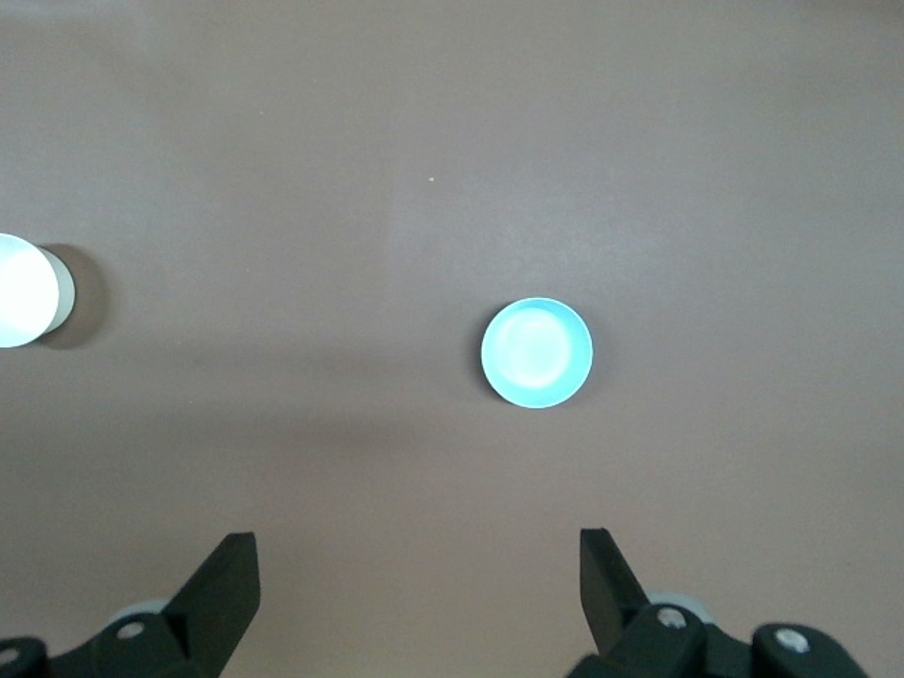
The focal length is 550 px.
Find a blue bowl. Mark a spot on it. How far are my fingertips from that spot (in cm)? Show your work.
Where the fingertips would meet: at (419, 540), depth ≈ 16.4 cm
Blue bowl: at (536, 355), depth ≈ 62.0 cm
Ahead = object depth - fingertip depth = 62.0 - 16.4 = 45.6 cm
Right of the fingertips ≈ 10.2 cm
Down from the fingertips ≈ -4.4 cm
Total distance = sqrt(ahead^2 + right^2 + down^2) = sqrt(45.6^2 + 10.2^2 + (-4.4)^2) = 46.9 cm
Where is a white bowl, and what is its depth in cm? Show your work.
Location: (21, 291)
Edges: (38, 247), (38, 338)
Size in pixels = 338 - 247 = 91 px
Real size ≈ 9.7 cm
Depth = focal length * real size / size in pixels = 550 * 9.7 / 91 = 58.6 cm
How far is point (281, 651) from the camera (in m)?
0.66
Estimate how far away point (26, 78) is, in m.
0.59
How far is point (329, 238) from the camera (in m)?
0.61
